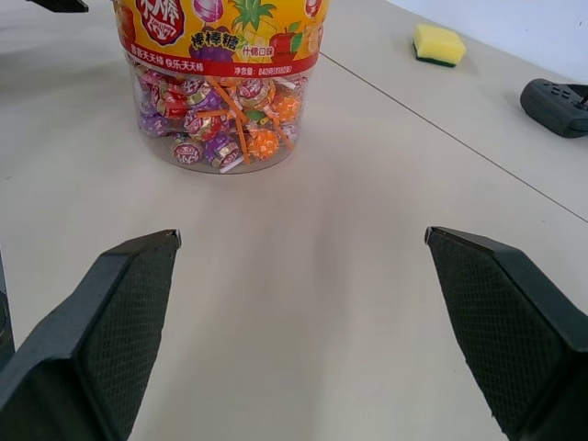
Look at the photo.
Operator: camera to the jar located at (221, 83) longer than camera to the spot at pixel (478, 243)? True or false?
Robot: True
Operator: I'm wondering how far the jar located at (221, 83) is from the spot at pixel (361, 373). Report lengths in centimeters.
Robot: 17.4
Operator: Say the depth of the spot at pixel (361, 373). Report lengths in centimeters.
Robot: 16.5
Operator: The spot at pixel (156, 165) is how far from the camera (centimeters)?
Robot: 25.8
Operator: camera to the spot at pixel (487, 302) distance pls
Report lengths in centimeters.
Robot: 7.3
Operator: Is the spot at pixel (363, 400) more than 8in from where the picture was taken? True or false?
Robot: False
